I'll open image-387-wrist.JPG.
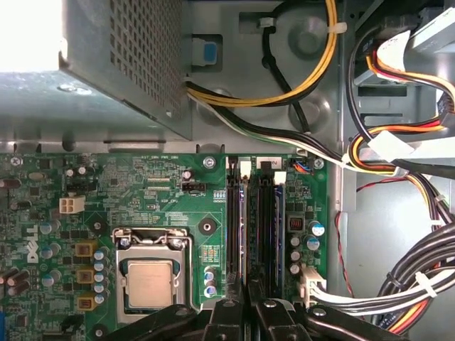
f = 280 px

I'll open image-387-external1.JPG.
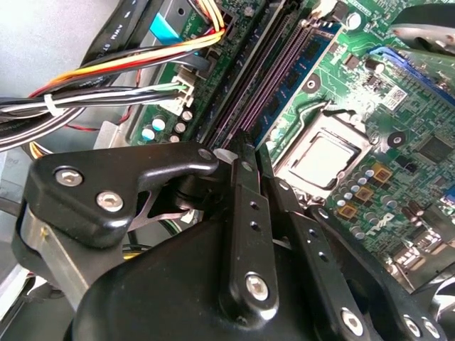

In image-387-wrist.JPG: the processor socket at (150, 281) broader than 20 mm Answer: Yes
